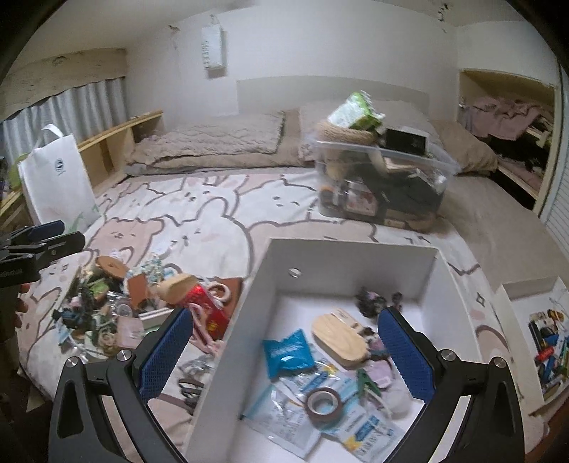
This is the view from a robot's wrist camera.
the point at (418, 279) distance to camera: 31.1 cm
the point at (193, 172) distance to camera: 90.0 cm
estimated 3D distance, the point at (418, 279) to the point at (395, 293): 4.7 cm
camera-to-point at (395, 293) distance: 31.8 cm
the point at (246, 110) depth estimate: 113.1 cm
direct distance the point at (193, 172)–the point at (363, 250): 86.8 cm
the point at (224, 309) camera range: 34.8 cm
